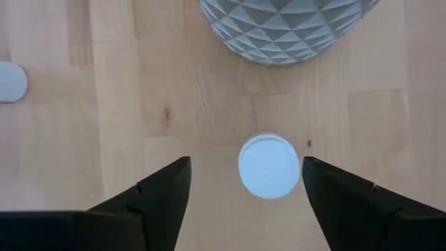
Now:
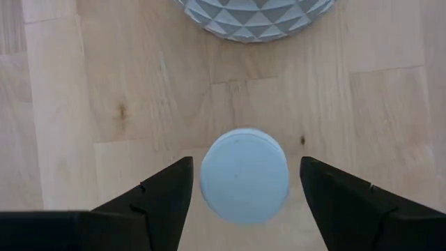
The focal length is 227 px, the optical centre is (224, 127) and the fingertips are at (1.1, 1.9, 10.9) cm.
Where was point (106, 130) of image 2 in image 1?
[154, 128]
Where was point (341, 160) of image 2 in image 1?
[339, 159]
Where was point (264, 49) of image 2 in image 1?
[282, 71]
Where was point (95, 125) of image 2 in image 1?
[146, 124]
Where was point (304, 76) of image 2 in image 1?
[312, 93]
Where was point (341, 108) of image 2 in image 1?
[340, 118]
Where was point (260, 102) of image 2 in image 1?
[277, 112]
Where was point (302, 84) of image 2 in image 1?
[311, 99]
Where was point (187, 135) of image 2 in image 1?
[218, 135]
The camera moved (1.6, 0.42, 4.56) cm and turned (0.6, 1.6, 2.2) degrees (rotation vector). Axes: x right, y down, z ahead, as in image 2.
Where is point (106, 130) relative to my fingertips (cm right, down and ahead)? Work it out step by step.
Same point in image 1: (154, 128)
Lens distortion: small
Without the rotation = (154, 128) rotated by (-0.6, -1.6, -2.2) degrees = (147, 133)
Shift in x = 147 - 106 = 41 px
Pixels from centre = 147 - 224 = -77 px
Depth = (focal length * move right - pixels from centre * move ahead) / shift = (227 * 1.6 - (-77) * 4.56) / 41 = (363.2 - (-351.12)) / 41 = 714.32 / 41 = 17.4 cm
Right of the camera = (x - centre x) * depth / focal length = (106 - 224) * 17.4 / 227 = -9.0 cm
Down from the camera = (y - centre y) * depth / focal length = (130 - 127) * 17.4 / 227 = 0.2 cm
Offset = (right, down, depth) - fingertips = (-9.0, 0.2, 17.4) - (1.1, 1.9, 10.9) = (-10.1, -1.7, 6.5) cm
Between the fingers? no
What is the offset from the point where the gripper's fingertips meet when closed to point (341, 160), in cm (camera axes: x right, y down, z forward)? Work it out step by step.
Same point in image 1: (339, 159)
Lens distortion: small
Without the rotation = (339, 159) rotated by (-0.6, -1.6, -2.2) degrees = (332, 157)
Shift in x = 332 - 341 = -9 px, too small to triangulate
Estimated depth: about 15.2 cm
Right of the camera = (x - centre x) * depth / focal length = (341 - 224) * 15.2 / 227 = 7.8 cm
Down from the camera = (y - centre y) * depth / focal length = (160 - 127) * 15.2 / 227 = 2.2 cm
Offset = (right, down, depth) - fingertips = (7.8, 2.2, 15.2) - (1.1, 1.9, 10.9) = (6.7, 0.3, 4.3) cm
Between the fingers? no
